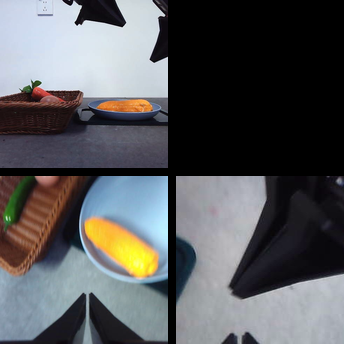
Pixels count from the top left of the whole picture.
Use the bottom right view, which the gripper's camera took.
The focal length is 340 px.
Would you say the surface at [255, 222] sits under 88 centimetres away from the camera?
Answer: Yes
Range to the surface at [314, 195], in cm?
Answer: 19 centimetres
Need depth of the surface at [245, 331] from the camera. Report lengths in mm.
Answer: 361 millimetres
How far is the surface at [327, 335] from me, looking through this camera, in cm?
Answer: 40 centimetres
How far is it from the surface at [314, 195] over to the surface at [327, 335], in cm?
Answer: 25 centimetres
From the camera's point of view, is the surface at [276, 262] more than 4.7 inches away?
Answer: Yes
